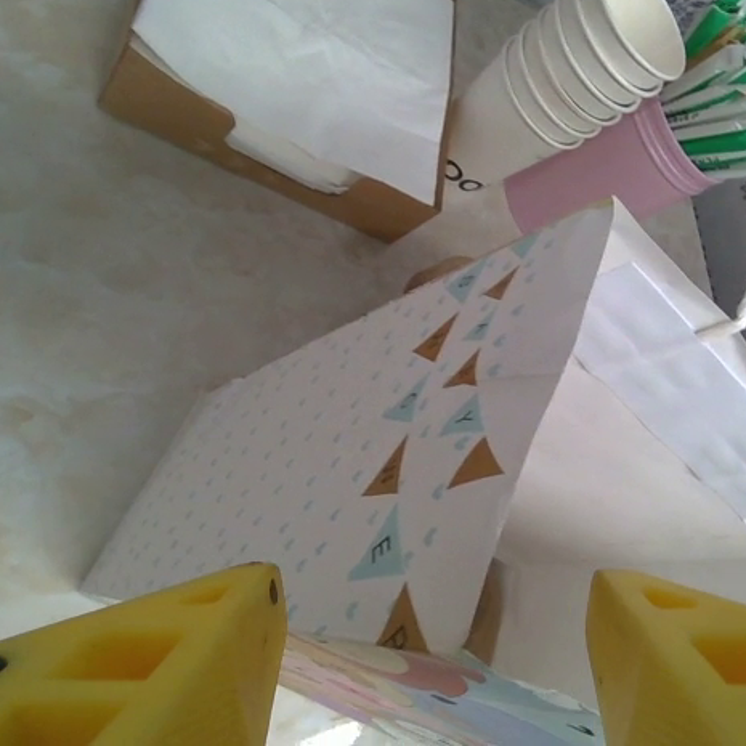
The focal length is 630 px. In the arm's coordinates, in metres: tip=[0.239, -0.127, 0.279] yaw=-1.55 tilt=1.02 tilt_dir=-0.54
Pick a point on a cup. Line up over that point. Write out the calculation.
Cup: pixel (568, 76)
Going straight down, the gripper lands at: (54, 592)
Offset right in the image ≈ 0.195 m
Offset up in the image ≈ 0.306 m
Image right, in the arm's axes = (cos(yaw), sin(yaw)) = (cos(-1.55), sin(-1.55)) = (0.021, -1.000)
Image up, in the arm's axes = (-sin(yaw), cos(yaw)) = (1.000, 0.021)
Move = offset right · image right + offset up · image up = 0.195 · (0.021, -1.000) + 0.306 · (1.000, 0.021) = (0.310, -0.189) m
Target = tip + move = (0.239, -0.127) + (0.310, -0.189) = (0.549, -0.316) m
Distance to move = √(0.310² + (-0.189)²) = 0.363 m
Lined up already (within 0.02 m)? 0.363 ≥ 0.02, so no
